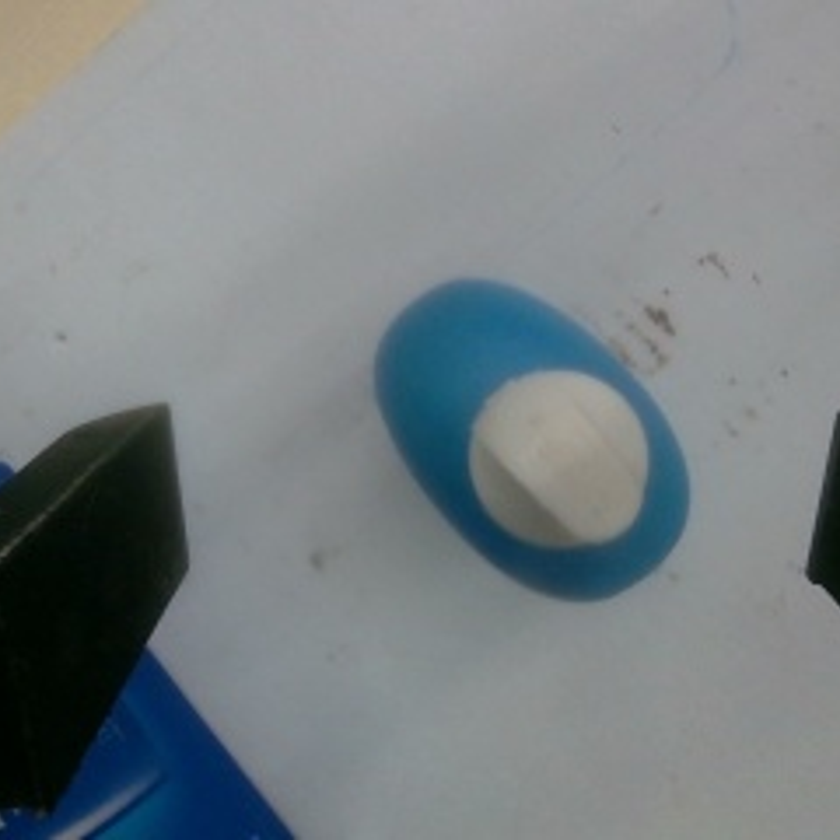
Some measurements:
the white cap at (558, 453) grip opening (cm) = 3.1
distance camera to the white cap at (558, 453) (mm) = 130
